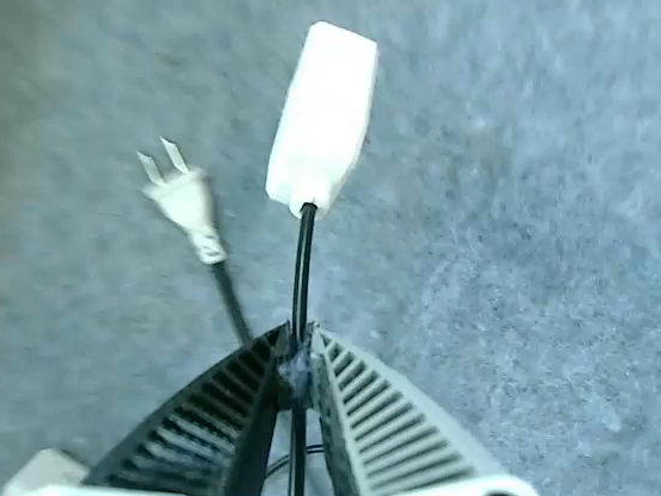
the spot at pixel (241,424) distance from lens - 9.4 centimetres
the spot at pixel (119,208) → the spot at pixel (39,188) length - 4.2 centimetres
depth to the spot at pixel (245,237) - 22.9 centimetres
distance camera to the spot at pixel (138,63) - 22.8 centimetres
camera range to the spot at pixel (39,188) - 24.9 centimetres
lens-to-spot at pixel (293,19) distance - 21.0 centimetres
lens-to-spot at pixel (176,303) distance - 24.2 centimetres
